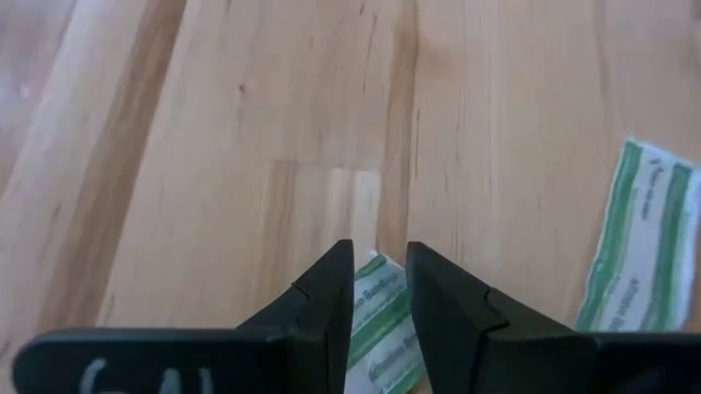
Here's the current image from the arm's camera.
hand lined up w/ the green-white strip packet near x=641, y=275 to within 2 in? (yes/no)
no
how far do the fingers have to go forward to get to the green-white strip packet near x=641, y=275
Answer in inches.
0.9
